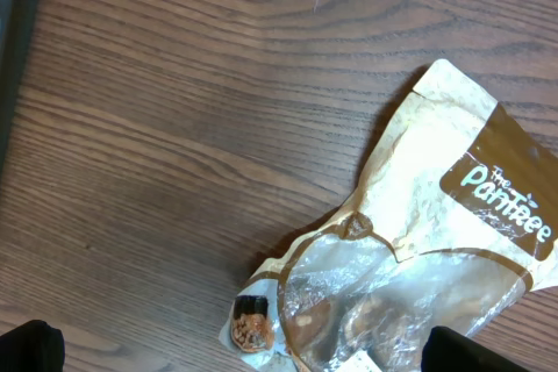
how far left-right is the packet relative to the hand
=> About 13.0 centimeters right.
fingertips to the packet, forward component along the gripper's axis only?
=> It's 11.5 centimeters.
